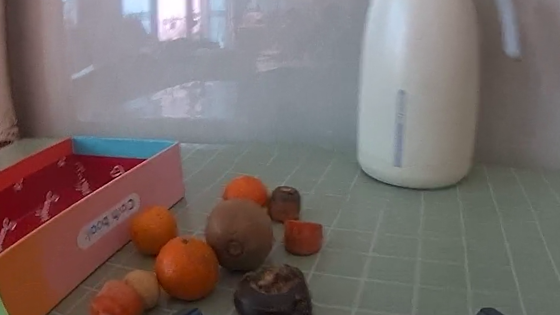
Input: Measure how far the brown kiwi at x=237, y=229 and the box at x=73, y=219 are from each other. (Unit: mm)
Output: 119 mm.
Input: How wide is the brown kiwi at x=237, y=229 where the fingers would close on it, in mm?
Output: 46 mm.
Input: How far from the camera would you say the white jug at x=419, y=63 is, in mm?
Output: 367 mm.
Input: please estimate depth for the box at x=73, y=219
(Unit: mm)
Output: 244 mm.
